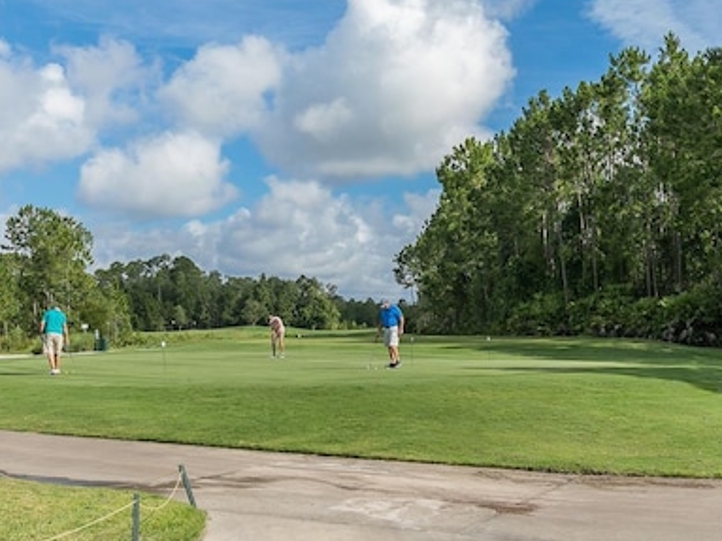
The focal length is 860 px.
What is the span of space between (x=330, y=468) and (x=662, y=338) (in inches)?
2138

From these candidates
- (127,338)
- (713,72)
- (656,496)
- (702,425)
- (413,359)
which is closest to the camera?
(656,496)

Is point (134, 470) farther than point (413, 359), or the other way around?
point (413, 359)

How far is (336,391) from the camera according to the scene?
19.3 meters

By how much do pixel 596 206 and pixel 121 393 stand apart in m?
64.8

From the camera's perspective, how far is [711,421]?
16.8 m

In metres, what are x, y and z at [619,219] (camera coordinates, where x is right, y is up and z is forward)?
(22.85, 4.49, 75.91)

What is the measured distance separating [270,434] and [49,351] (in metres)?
14.0

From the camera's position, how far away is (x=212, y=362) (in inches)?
1268

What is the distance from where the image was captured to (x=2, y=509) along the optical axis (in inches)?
414

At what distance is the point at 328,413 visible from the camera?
57.7 ft

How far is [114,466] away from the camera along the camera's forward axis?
14123 millimetres

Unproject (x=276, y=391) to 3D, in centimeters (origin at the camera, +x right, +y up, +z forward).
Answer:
(-195, -278, 1987)

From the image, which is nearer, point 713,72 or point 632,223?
point 713,72

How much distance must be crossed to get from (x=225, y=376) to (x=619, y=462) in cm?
1351

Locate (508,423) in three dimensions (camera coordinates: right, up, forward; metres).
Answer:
(2.79, -2.90, 16.33)

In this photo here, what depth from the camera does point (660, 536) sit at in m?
9.56

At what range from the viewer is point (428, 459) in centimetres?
1444

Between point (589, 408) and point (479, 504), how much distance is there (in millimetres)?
6680

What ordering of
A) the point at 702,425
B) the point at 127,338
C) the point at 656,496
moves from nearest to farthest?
the point at 656,496 < the point at 702,425 < the point at 127,338

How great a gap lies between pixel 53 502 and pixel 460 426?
7.84 m

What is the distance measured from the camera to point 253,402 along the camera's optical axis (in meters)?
18.9

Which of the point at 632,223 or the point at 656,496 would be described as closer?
the point at 656,496
